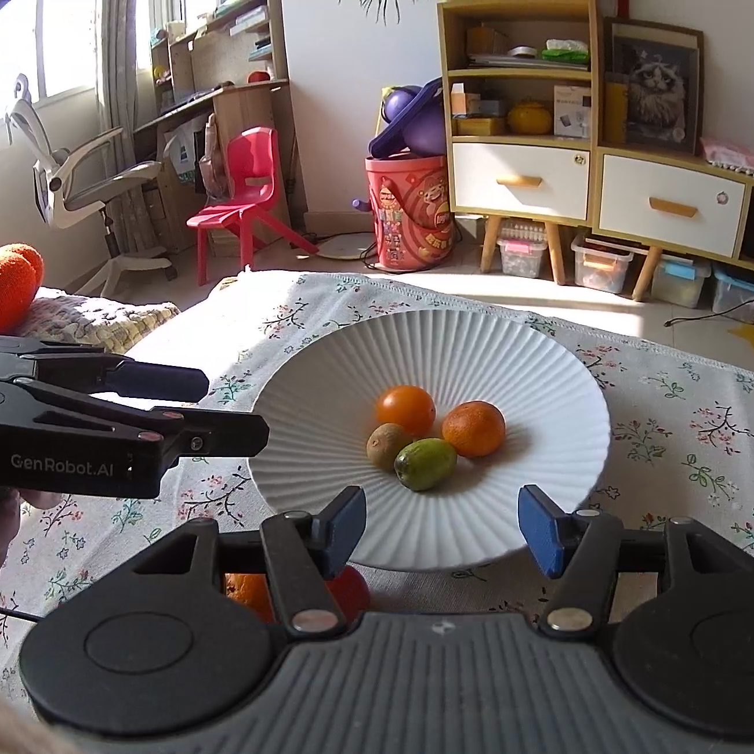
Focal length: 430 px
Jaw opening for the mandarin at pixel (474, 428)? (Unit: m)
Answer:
It's about 0.034 m across.
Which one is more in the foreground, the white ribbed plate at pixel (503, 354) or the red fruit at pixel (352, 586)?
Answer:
Going with the red fruit.
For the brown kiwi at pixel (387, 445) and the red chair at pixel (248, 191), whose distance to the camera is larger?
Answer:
The more distant is the red chair.
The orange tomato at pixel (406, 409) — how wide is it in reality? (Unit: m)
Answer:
Approximately 0.037 m.
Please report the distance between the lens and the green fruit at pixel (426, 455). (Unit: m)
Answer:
Estimated at 0.232 m.
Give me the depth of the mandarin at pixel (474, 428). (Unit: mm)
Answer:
Estimated at 240 mm.
